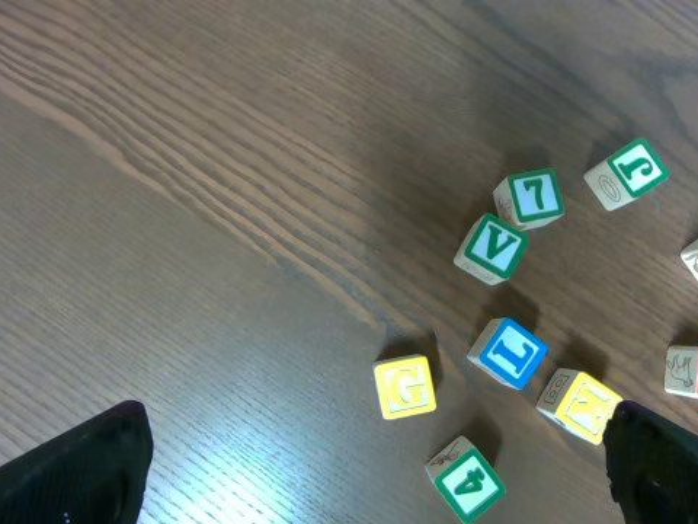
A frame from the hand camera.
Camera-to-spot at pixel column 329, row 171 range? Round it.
31 cm
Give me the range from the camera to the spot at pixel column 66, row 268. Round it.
30 cm
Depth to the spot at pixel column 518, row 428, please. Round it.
28 cm
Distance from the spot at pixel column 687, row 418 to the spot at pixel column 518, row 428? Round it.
11 cm
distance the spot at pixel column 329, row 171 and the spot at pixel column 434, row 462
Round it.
19 cm
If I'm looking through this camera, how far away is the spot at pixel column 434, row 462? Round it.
28 cm
